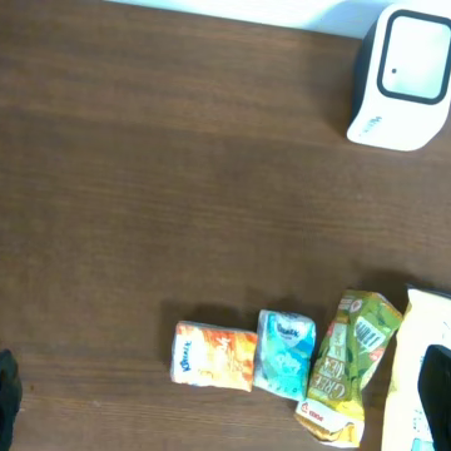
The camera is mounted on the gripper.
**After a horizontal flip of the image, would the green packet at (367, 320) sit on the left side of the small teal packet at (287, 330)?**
yes

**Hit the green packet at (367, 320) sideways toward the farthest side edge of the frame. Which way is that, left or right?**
left

